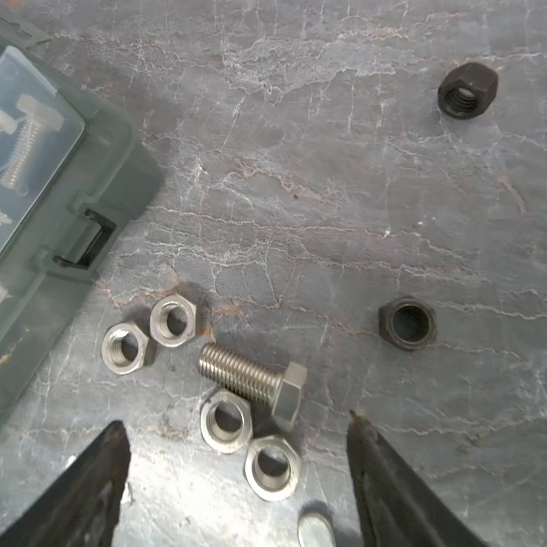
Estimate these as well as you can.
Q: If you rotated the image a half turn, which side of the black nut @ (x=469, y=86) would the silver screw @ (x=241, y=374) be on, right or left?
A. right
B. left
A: A. right
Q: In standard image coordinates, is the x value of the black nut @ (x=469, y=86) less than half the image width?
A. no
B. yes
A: A. no
